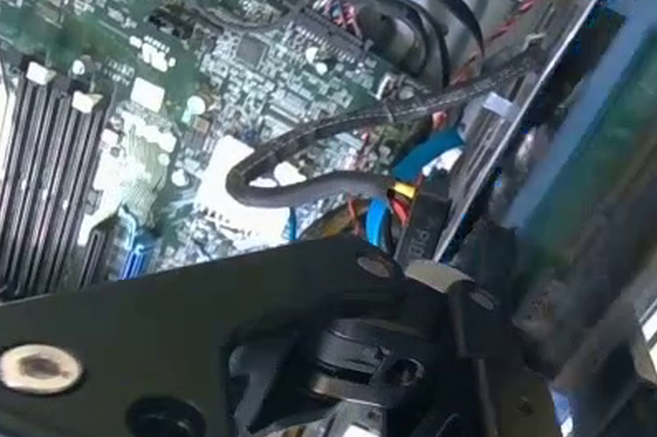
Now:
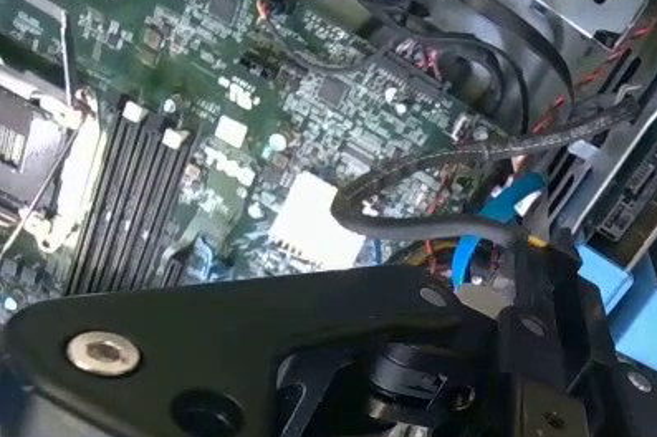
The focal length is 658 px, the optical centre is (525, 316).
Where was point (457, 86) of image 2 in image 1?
[381, 45]
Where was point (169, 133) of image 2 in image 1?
[79, 96]
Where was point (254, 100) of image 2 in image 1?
[168, 61]
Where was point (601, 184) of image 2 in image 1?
[507, 134]
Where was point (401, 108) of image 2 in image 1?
[322, 68]
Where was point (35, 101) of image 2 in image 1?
out of view
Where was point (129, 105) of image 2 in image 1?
[33, 66]
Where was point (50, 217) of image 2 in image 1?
out of view
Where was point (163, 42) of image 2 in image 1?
out of view
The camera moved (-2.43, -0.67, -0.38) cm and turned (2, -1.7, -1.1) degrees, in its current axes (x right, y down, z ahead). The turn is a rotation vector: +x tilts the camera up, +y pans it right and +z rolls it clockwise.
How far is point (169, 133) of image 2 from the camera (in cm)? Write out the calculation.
Same point in image 1: (79, 96)
Lens distortion: too large to triangulate
Depth ≈ 31.3 cm
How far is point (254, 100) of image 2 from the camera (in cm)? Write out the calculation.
Same point in image 1: (168, 61)
Lens distortion: small
Corrected for the turn = (168, 61) rotated by (-2, 1.7, 1.1) degrees = (202, 84)
Disparity in x = 202 - 254 = -52 px
Pixels from centre = 202 - 525 = -323 px
Depth = (focal length × move right - pixels from centre × move ahead) / disparity = (658 × (-2.43) - (-323) × (-0.38)) / (-52) = (-1598.94 - 122.74) / (-52) = -1721.68 / (-52) = 33.1 cm
